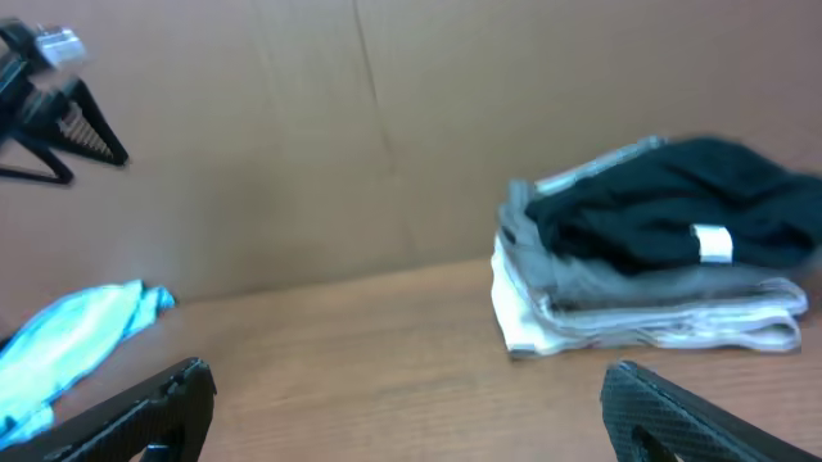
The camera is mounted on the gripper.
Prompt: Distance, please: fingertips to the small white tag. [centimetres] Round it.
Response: 39

